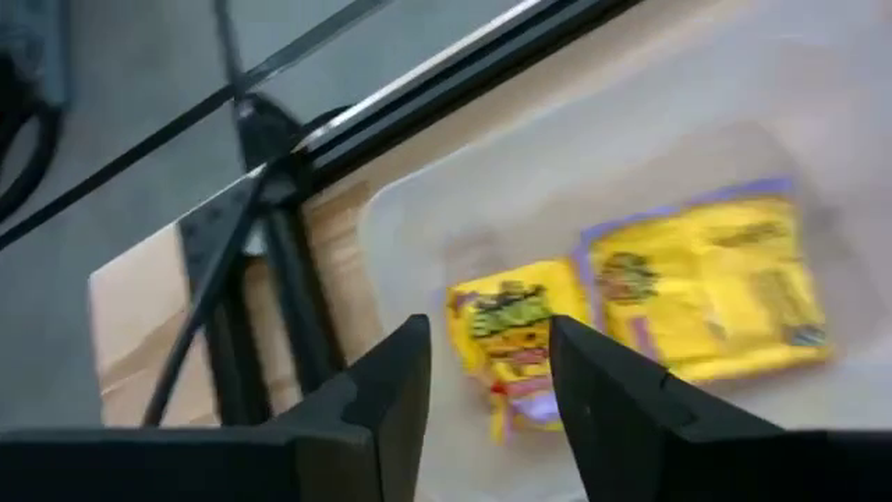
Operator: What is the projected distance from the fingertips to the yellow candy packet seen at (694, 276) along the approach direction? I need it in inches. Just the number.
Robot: 3
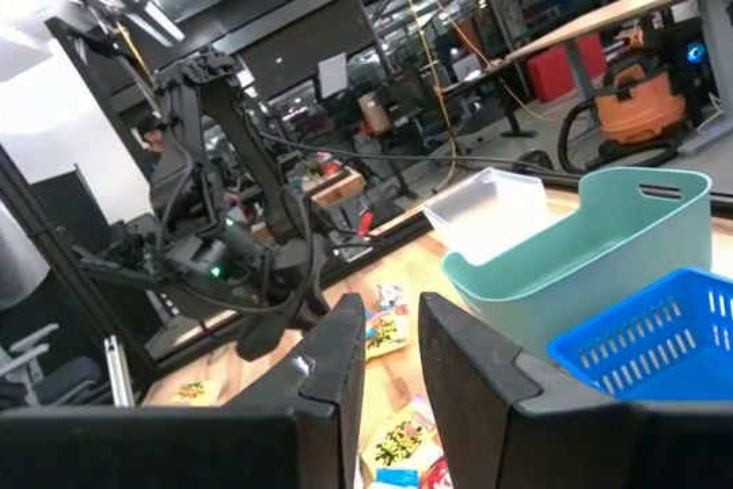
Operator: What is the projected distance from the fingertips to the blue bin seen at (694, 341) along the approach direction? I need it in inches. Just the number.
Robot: 6
